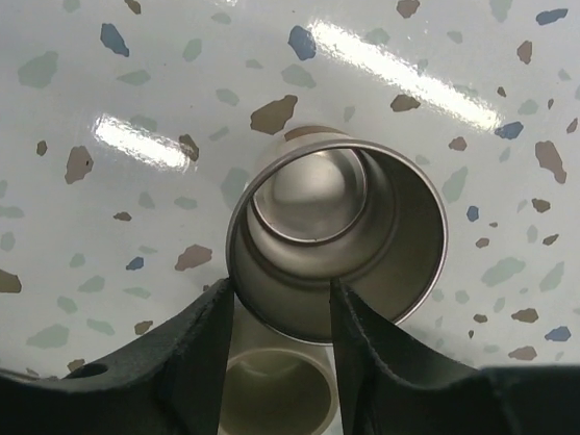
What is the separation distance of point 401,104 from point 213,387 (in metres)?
0.163

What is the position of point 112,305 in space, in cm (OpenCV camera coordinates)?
(-10.1, 5.0, 23.4)

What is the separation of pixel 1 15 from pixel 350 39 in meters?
0.157

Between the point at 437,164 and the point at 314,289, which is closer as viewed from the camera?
the point at 314,289

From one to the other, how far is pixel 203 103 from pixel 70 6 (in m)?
0.070

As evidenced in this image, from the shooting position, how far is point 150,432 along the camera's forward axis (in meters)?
0.061

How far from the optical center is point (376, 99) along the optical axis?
0.205m

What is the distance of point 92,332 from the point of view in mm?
239

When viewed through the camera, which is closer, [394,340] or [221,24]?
[394,340]

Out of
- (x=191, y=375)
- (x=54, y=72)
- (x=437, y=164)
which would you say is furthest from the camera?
(x=437, y=164)

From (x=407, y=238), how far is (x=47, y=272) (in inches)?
7.52

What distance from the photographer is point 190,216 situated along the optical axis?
0.219 m

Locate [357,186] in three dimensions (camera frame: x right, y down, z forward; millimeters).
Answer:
(36, -16, 212)

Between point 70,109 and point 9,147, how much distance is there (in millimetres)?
36

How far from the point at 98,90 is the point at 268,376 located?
17.9 cm

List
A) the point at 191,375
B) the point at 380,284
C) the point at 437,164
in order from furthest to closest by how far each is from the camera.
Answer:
the point at 437,164 → the point at 380,284 → the point at 191,375

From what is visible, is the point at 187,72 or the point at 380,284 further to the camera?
the point at 187,72

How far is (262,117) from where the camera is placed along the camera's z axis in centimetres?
20.5

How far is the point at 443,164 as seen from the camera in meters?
0.219

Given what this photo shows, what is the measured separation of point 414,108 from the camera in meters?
0.208

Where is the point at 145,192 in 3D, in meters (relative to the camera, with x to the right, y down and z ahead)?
(-0.075, -0.013, 0.213)

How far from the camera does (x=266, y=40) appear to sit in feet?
0.632

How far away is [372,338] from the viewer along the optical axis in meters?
0.089
